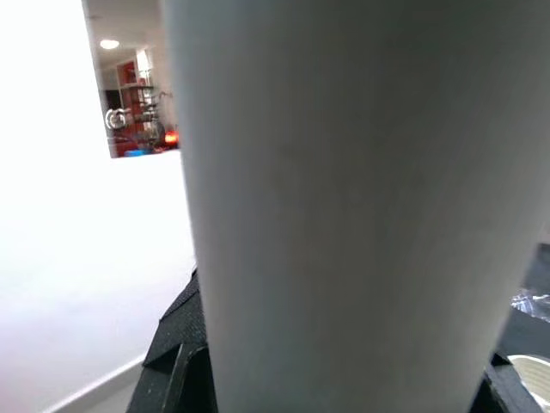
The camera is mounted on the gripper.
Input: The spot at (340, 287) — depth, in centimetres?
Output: Depth: 5 centimetres.
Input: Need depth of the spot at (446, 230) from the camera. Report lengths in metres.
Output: Its depth is about 0.04 metres.
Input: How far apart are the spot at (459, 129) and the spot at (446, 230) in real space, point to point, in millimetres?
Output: Around 13 millimetres.
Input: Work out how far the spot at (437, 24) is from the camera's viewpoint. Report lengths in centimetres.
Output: Somewhere near 3 centimetres.
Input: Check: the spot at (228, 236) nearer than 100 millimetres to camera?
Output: Yes.
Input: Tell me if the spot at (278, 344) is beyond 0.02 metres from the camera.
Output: Yes.
